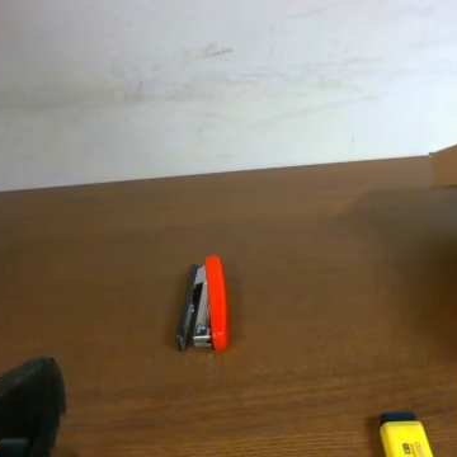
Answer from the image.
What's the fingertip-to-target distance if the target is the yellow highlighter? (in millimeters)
189 millimeters
